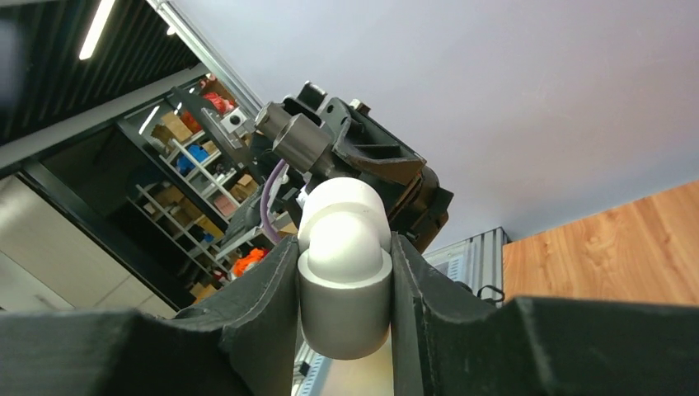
1. the depth at the surface at [147, 36]?
(A) 3.342 meters (B) 1.131 meters (C) 5.743 meters (D) 1.944 meters
A
2. Which is closest to the camera between the surface at [582, 253] and the surface at [254, 63]?
(A) the surface at [254, 63] (B) the surface at [582, 253]
B
3. Which of these two is further from the camera: the surface at [668, 360], the surface at [63, 141]?
(A) the surface at [63, 141] (B) the surface at [668, 360]
A
4. how about the surface at [538, 212], is it farther than 1 meter from the camera
(A) No (B) Yes
A
5. Please report the distance between the lens and the surface at [42, 194].
(A) 0.720 meters (B) 1.551 meters (C) 3.339 meters (D) 7.191 meters
C
